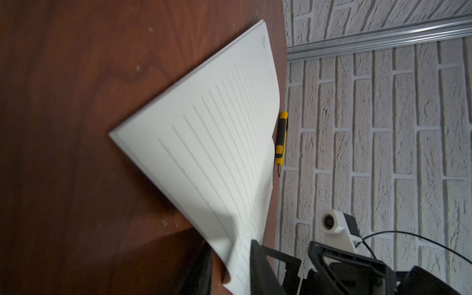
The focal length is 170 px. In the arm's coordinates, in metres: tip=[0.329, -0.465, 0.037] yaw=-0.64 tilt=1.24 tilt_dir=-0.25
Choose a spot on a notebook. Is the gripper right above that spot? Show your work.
Notebook: pixel (197, 139)
Where the gripper would land: (215, 241)
Offset right in the image ~ -0.017 m
Offset up in the image ~ 0.057 m
Image right, in the arm's axes = (cos(yaw), sin(yaw)) = (cos(-0.64), sin(-0.64)) = (0.802, -0.597)
Image up, in the arm's axes = (-sin(yaw), cos(yaw)) = (0.597, 0.802)
Move = offset right * image right + offset up * image up = -0.017 * (0.802, -0.597) + 0.057 * (0.597, 0.802) = (0.020, 0.056) m
New position = tip + move = (0.329, -0.465) + (0.020, 0.056) = (0.349, -0.409) m
Distance to move = sqrt(0.020**2 + 0.056**2) = 0.059 m
Lined up (within 0.02 m)? 0.059 >= 0.02, so no
